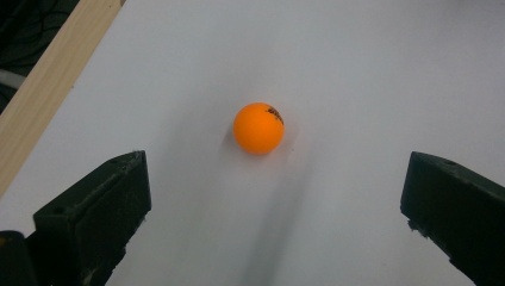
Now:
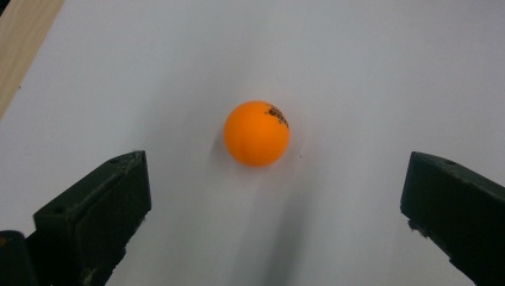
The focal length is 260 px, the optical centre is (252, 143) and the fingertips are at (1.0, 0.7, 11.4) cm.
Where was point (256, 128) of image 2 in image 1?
[257, 125]
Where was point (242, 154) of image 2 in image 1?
[245, 143]
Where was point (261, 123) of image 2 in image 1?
[261, 120]
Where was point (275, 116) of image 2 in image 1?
[273, 114]
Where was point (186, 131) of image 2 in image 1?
[201, 128]
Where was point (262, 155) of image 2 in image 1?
[260, 147]
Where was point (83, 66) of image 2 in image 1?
[124, 72]
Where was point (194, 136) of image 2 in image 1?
[208, 132]
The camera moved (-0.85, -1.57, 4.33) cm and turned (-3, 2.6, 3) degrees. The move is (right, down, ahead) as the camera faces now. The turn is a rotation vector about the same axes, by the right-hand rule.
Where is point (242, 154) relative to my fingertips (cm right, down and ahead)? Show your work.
In image 1: (245, 143)
Lens distortion: small
Corrected for the turn = (245, 143) rotated by (3, -2.6, -3) degrees = (233, 130)
Disparity in y = 130 − 154 = -24 px
Pixels from centre = 130 − 143 = -13 px
Depth = (focal length × move down − pixels from centre × move ahead) ÷ disparity = (260 × (-1.57) − (-13) × 4.33) ÷ (-24) = (-408.2 − (-56.29)) ÷ (-24) = -351.91 ÷ (-24) = 14.7 cm
Right of the camera = (x − centre x) × depth ÷ focal length = (242 − 252) × 14.7 ÷ 260 = -0.6 cm
Down from the camera = (y − centre y) × depth ÷ focal length = (154 − 143) × 14.7 ÷ 260 = 0.6 cm
Offset = (right, down, depth) − fingertips = (-0.6, 0.6, 14.7) − (1.0, 0.7, 11.4) = (-1.6, -0.1, 3.3) cm
Between the fingers? no
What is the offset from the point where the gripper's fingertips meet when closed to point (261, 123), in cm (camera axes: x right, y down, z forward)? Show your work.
In image 1: (261, 120)
Lens distortion: small
Corrected for the turn = (261, 120) rotated by (3, -2.6, -3) degrees = (248, 106)
Disparity in y = 106 − 123 = -17 px
Pixels from centre = 106 − 143 = -37 px
Depth = (focal length × move down − pixels from centre × move ahead) ÷ disparity = (260 × (-1.57) − (-37) × 4.33) ÷ (-17) = (-408.2 − (-160.21)) ÷ (-17) = -247.99 ÷ (-17) = 14.6 cm
Right of the camera = (x − centre x) × depth ÷ focal length = (261 − 252) × 14.6 ÷ 260 = 0.5 cm
Down from the camera = (y − centre y) × depth ÷ focal length = (123 − 143) × 14.6 ÷ 260 = -1.1 cm
Offset = (right, down, depth) − fingertips = (0.5, -1.1, 14.6) − (1.0, 0.7, 11.4) = (-0.5, -1.8, 3.2) cm
Between the fingers? no
